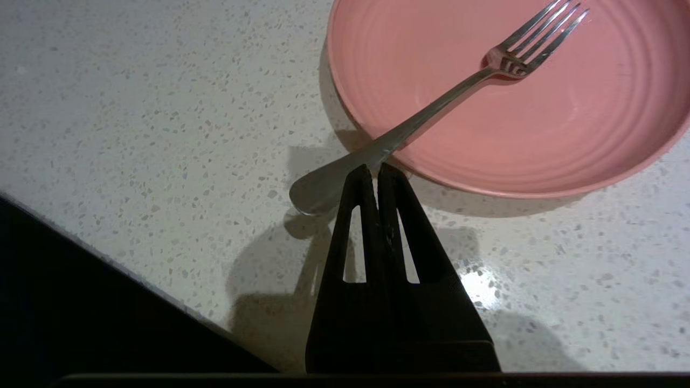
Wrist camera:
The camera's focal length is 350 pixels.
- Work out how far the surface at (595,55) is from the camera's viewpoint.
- About 19.2 centimeters
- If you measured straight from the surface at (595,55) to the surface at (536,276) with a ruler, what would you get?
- About 13.1 centimeters
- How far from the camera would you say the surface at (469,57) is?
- About 19.9 centimeters
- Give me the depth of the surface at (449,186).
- About 15.8 centimeters
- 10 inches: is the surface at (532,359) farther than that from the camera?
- Nope
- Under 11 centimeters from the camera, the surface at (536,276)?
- Nope
